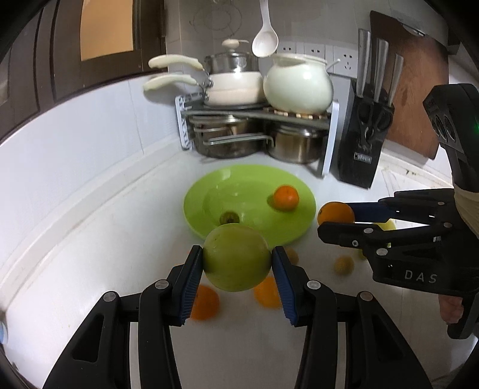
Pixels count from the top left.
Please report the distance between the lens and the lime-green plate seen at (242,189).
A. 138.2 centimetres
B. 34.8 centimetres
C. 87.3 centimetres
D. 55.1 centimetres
B. 34.8 centimetres

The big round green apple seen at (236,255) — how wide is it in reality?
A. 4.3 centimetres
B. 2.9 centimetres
A. 4.3 centimetres

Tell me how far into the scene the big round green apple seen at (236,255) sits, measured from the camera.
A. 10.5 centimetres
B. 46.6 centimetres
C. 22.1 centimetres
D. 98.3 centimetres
A. 10.5 centimetres

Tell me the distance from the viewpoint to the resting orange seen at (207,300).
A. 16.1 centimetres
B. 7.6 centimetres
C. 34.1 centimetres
A. 16.1 centimetres

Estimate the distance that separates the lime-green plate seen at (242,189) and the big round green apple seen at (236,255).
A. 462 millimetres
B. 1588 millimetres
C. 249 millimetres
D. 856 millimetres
C. 249 millimetres

